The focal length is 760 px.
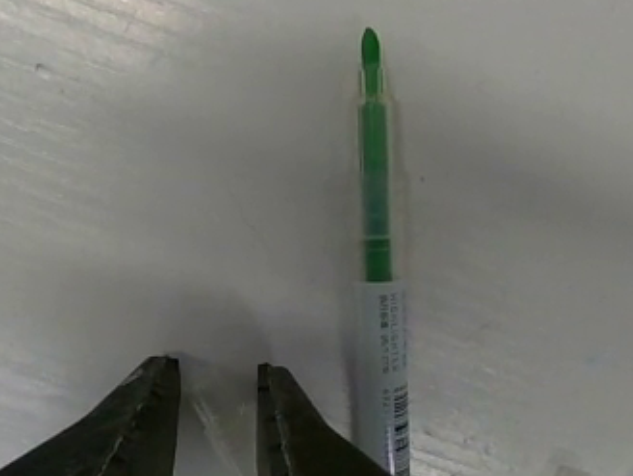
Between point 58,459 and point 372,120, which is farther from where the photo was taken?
point 372,120

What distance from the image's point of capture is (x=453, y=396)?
0.158 metres

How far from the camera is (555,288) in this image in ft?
0.515

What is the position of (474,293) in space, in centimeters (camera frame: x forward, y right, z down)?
(15.4, 3.1, 1.1)

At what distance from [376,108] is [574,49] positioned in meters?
0.039

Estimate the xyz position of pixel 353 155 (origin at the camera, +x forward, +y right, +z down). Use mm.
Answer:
(145, 7, -15)

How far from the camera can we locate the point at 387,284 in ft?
0.482

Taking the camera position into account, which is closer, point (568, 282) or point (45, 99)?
point (45, 99)

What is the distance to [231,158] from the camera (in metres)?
0.141

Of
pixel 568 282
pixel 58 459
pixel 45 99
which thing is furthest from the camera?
pixel 568 282

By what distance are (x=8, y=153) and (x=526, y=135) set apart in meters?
0.097

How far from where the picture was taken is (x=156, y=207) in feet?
0.462

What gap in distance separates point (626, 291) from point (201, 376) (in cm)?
8.8

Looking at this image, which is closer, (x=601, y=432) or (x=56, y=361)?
(x=56, y=361)

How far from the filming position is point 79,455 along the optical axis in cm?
9.1

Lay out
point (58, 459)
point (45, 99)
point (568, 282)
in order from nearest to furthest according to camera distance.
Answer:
point (58, 459) < point (45, 99) < point (568, 282)

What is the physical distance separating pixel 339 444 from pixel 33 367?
0.072 meters

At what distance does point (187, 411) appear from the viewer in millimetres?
149

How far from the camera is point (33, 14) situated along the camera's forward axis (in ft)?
0.430

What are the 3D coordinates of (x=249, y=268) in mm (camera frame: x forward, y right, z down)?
(146, -13, 6)

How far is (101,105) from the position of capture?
0.136 m

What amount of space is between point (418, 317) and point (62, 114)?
7.9cm
